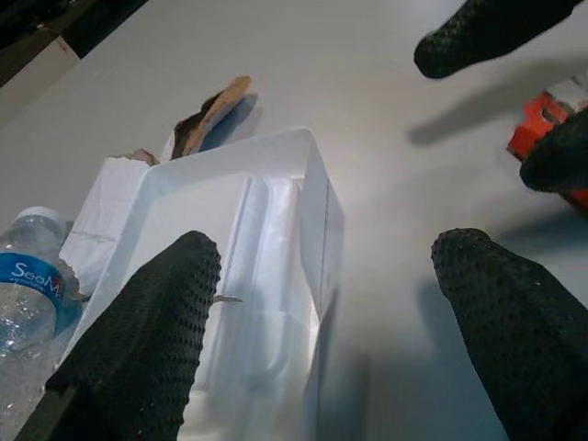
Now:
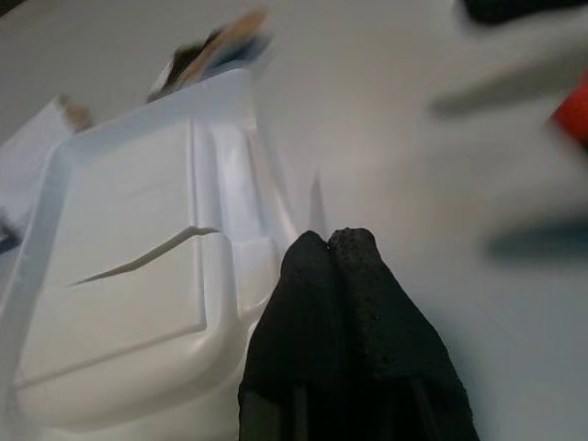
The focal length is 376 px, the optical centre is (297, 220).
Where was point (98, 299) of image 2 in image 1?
hidden
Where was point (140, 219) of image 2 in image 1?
hidden
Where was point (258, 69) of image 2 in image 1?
[250, 127]
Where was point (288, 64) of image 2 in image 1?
[276, 119]
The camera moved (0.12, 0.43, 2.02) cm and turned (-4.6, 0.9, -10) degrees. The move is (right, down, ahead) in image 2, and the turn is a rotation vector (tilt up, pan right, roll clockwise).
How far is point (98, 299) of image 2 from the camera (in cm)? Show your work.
Same point in image 1: hidden, so can't triangulate
Depth by eye ≈ 11.5 cm
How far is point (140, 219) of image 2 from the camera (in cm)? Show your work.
Same point in image 1: hidden, so can't triangulate
Depth by eye ≈ 13.0 cm
